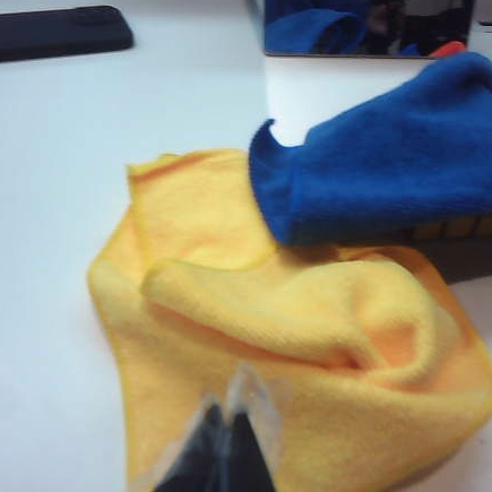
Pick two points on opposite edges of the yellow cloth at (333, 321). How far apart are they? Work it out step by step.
Physical size ≈ 16.6 cm
Opposite edges: (103, 321), (467, 321)
Size in pixels = 467 - 103 = 364 px
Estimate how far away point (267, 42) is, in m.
0.471
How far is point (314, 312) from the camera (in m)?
0.189
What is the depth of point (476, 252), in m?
0.294
